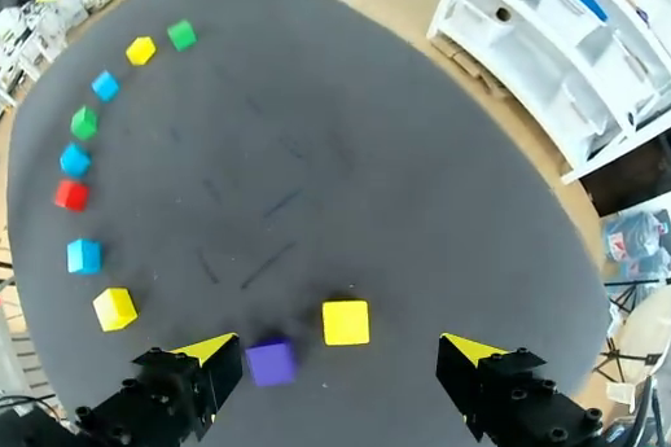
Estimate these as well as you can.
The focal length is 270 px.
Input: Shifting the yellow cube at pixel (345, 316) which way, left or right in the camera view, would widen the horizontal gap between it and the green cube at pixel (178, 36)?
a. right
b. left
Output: a
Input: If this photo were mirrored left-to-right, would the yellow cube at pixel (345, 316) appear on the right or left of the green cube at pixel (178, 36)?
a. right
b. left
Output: b
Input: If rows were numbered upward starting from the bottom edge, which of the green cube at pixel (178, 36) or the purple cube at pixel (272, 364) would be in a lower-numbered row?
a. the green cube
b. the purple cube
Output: b
